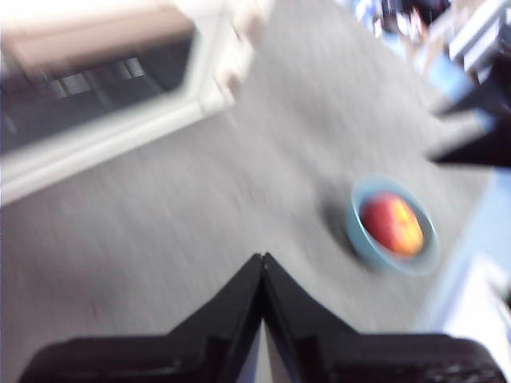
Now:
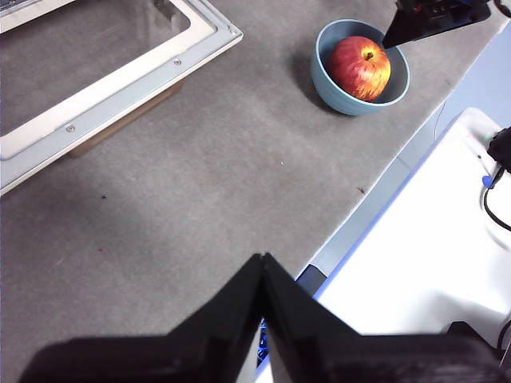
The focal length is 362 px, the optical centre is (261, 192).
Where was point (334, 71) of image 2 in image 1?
[370, 226]
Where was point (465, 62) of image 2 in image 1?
[470, 212]
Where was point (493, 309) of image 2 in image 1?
out of view
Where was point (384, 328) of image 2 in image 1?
out of view
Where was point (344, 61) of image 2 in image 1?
[379, 219]
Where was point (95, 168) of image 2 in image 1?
[144, 322]
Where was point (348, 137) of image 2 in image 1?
[380, 286]
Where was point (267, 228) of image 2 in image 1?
out of view
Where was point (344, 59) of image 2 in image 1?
[378, 217]
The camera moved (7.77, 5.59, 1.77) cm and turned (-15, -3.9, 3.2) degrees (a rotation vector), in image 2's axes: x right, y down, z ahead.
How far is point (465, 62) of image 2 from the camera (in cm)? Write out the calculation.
In image 1: (470, 212)
Lens distortion: small
Without the rotation = (470, 212) rotated by (15, 3.9, -3.2) degrees = (508, 101)
Parallax in x = 508 - 465 = 43 px
Pixels from centre = 508 - 261 = 247 px
Depth = (focal length * move right - pixels from centre * move ahead) / parallax = (362 * 7.77 - 247 * 1.77) / 43 = (2812.74 - 437.19) / 43 = 2375.55 / 43 = 55.2 cm
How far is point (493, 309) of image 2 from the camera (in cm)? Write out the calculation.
In image 1: out of view, so can't triangulate
Depth by eye: about 41.1 cm
